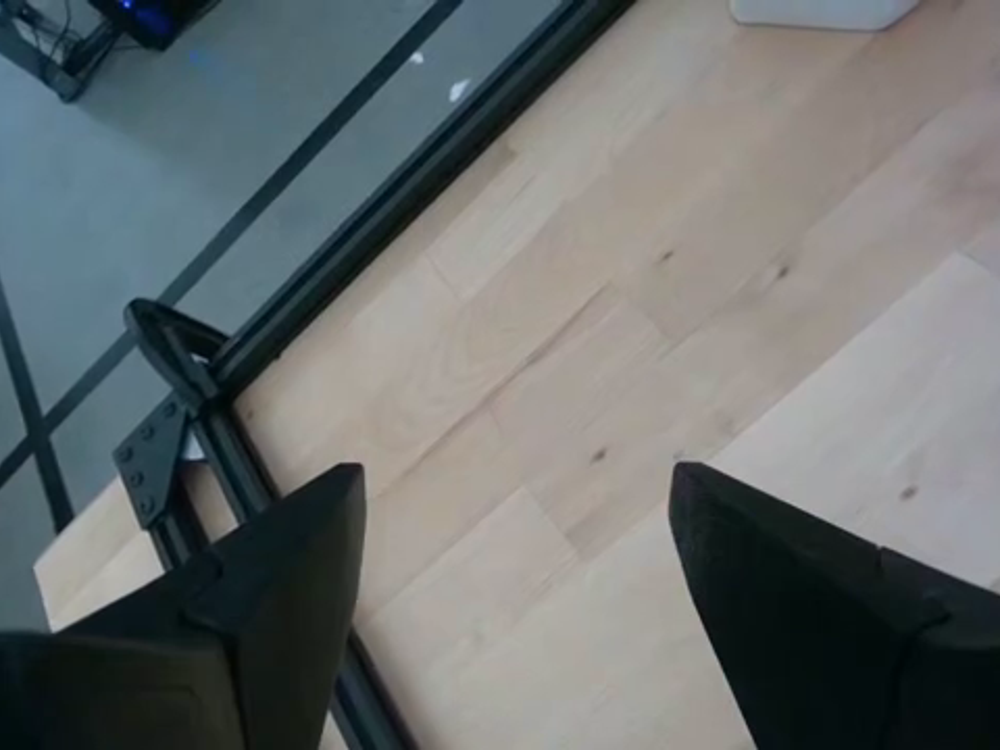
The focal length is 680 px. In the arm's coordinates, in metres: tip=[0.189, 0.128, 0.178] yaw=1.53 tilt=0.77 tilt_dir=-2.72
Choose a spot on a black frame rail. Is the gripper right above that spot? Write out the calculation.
Black frame rail: at (209, 363)
Where the gripper would land: (674, 563)
Error right in the picture ~ -0.255 m
Error up in the picture ~ 0.123 m
Picture right, in the arm's axes = (cos(yaw), sin(yaw)) = (cos(1.53), sin(1.53)) = (0.041, 0.999)
Picture up, in the arm's axes = (-sin(yaw), cos(yaw)) = (-0.999, 0.041)
Move = error right * picture right + error up * picture up = -0.255 * (0.041, 0.999) + 0.123 * (-0.999, 0.041) = (-0.133, -0.250) m
New position = tip + move = (0.189, 0.128) + (-0.133, -0.250) = (0.056, -0.122) m
Distance to move = sqrt((-0.133)**2 + (-0.250)**2) = 0.283 m
Lined up (within 0.02 m)? 0.283 >= 0.02, so no
